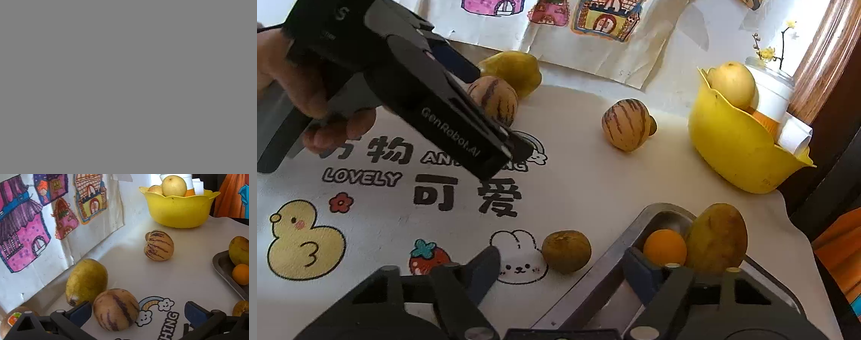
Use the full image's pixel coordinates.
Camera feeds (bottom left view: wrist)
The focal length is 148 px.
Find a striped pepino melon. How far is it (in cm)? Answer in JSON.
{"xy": [116, 309], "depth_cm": 14.1}
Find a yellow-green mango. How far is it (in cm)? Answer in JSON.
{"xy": [86, 281], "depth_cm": 17.0}
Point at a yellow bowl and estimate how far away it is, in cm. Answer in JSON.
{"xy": [178, 212], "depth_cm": 31.2}
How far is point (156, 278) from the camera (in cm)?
22.9
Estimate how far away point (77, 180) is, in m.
0.19
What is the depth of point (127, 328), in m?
0.16
